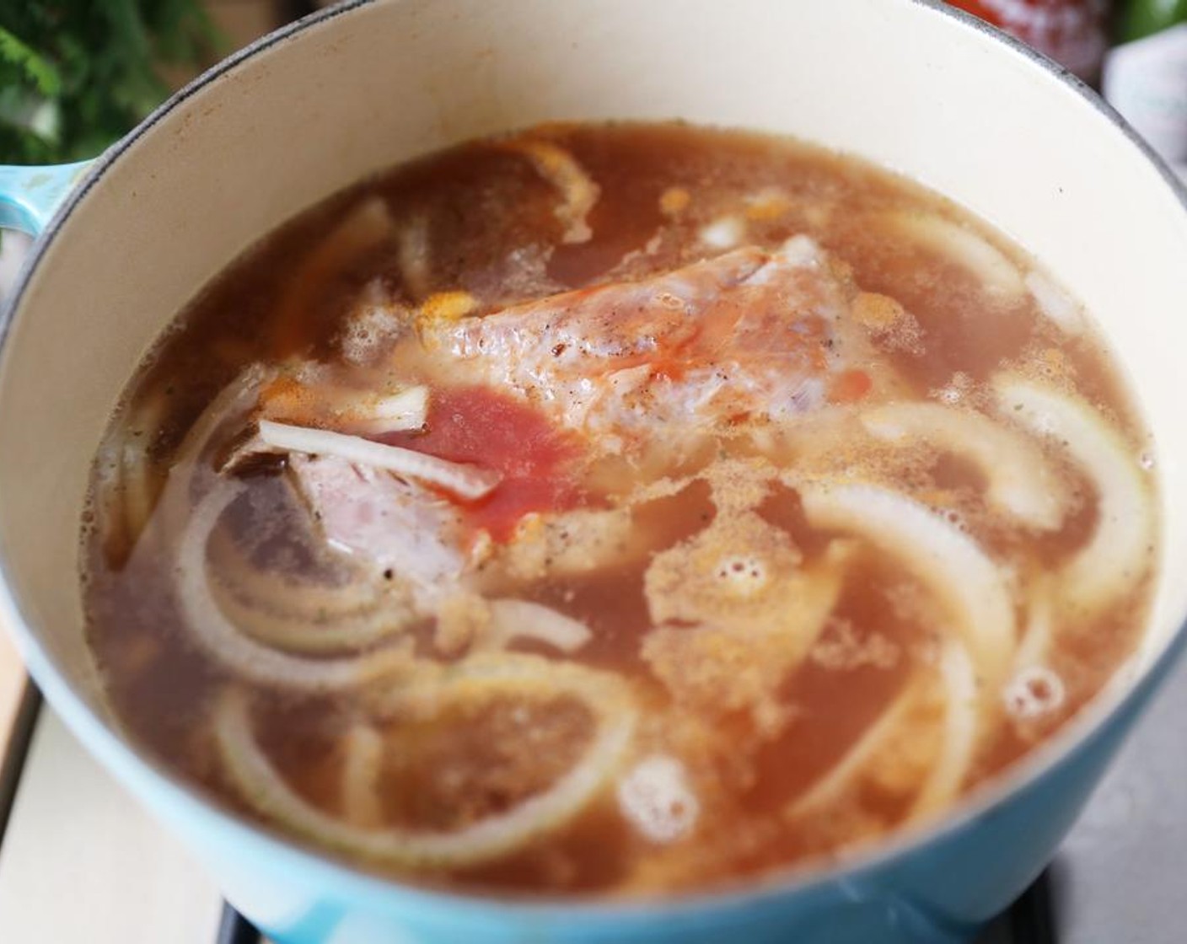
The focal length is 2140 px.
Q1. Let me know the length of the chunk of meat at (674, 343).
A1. 93 millimetres.

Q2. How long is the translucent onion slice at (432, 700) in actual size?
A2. 73 millimetres.

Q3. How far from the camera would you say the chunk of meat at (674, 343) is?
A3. 463 millimetres.

